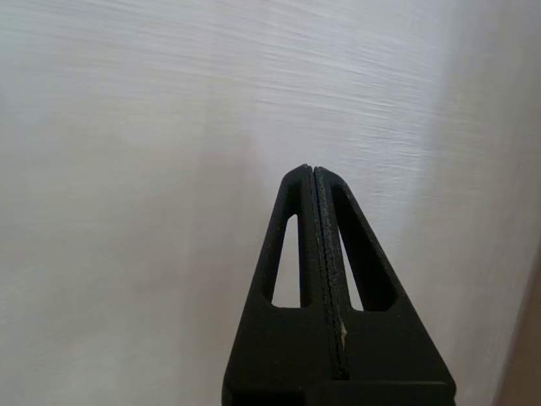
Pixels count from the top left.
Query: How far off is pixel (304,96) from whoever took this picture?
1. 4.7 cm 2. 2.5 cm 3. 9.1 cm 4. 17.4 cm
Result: 4
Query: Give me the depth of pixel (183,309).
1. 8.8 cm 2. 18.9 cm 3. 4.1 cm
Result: 2
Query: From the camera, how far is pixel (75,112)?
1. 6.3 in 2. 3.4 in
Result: 1
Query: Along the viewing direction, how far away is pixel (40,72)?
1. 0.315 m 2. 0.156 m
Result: 2
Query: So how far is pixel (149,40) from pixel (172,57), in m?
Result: 0.010 m.
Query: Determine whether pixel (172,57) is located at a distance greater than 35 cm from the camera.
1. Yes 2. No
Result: 2
